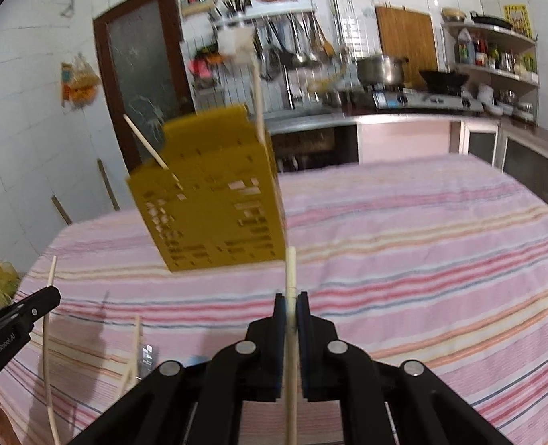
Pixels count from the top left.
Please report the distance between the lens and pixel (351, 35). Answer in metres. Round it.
Depth: 1.13 metres.
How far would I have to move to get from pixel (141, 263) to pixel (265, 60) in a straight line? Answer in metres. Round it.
~1.30 metres
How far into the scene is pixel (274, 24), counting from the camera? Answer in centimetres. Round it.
It's 107 centimetres away.
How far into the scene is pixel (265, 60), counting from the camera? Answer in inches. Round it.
Estimated at 46 inches.
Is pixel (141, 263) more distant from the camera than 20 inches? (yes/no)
No
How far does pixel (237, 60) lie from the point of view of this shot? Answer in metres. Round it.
Maybe 1.15 metres.
